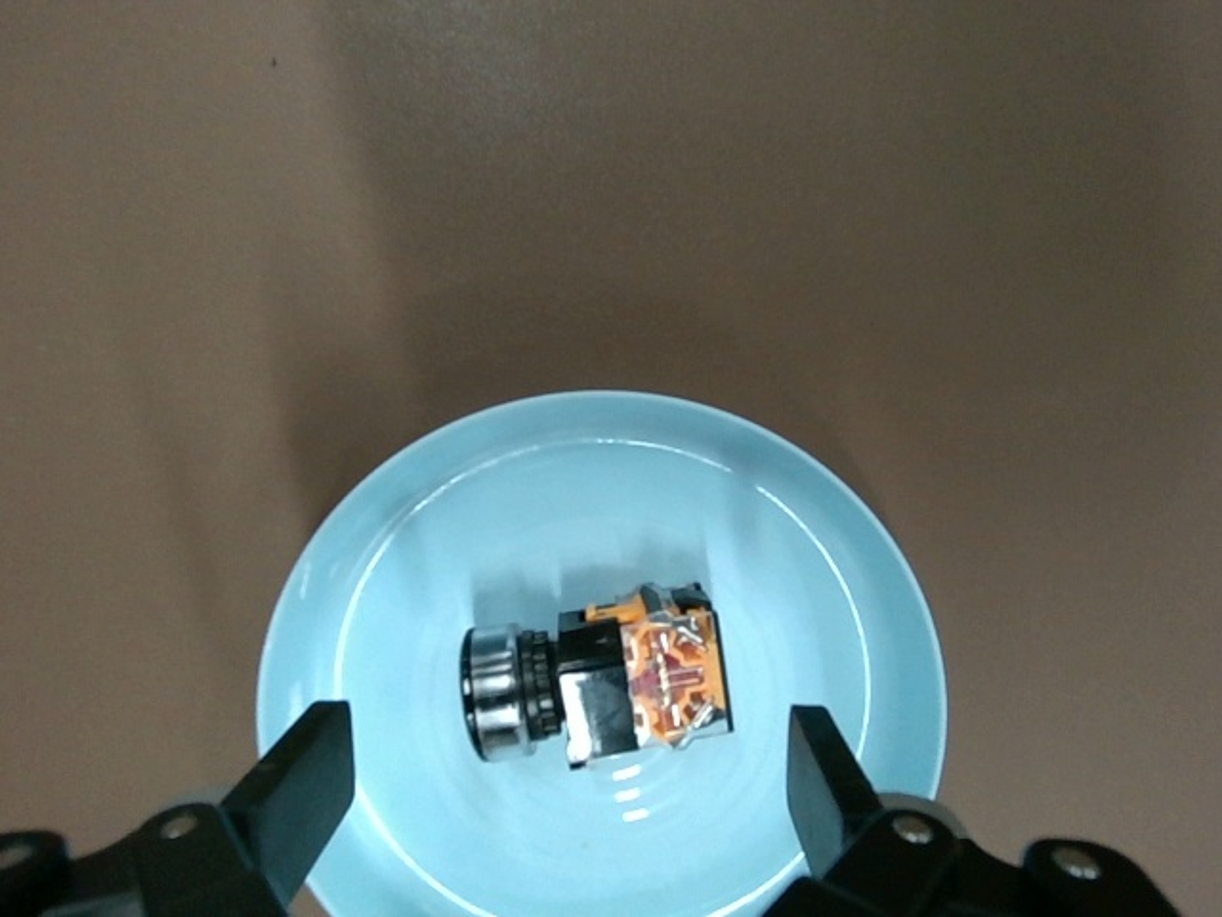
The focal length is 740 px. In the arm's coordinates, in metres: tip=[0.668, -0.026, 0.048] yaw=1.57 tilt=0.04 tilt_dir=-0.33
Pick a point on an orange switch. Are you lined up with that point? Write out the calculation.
Orange switch: at (602, 684)
Going straight down, the gripper lands at: (576, 705)
Error right in the picture: about 0.006 m
Error up in the picture: about 0.005 m
Picture right, in the arm's axes = (cos(yaw), sin(yaw)) = (cos(1.57), sin(1.57)) = (0.001, 1.000)
Picture up, in the arm's axes = (-sin(yaw), cos(yaw)) = (-1.000, 0.001)
Move = error right * picture right + error up * picture up = 0.006 * (0.001, 1.000) + 0.005 * (-1.000, 0.001) = (-0.005, 0.006) m
Goal = tip + move = (0.668, -0.026) + (-0.005, 0.006) = (0.663, -0.020) m
Length of the move = sqrt((-0.005)^2 + 0.006^2) = 0.008 m
Lined up (within 0.02 m)? 0.008 < 0.02, so yes
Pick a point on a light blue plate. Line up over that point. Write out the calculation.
Light blue plate: at (421, 554)
Going straight down, the gripper lands at: (576, 705)
Error right in the picture: about -0.044 m
Error up in the picture: about 0.033 m
Picture right, in the arm's axes = (cos(yaw), sin(yaw)) = (cos(1.57), sin(1.57)) = (0.001, 1.000)
Picture up, in the arm's axes = (-sin(yaw), cos(yaw)) = (-1.000, 0.001)
Move = error right * picture right + error up * picture up = -0.044 * (0.001, 1.000) + 0.033 * (-1.000, 0.001) = (-0.033, -0.044) m
Goal = tip + move = (0.668, -0.026) + (-0.033, -0.044) = (0.635, -0.070) m
Length of the move = sqrt((-0.033)^2 + (-0.044)^2) = 0.055 m
Already lined up (within 0.02 m)? 0.055 >= 0.02, so no
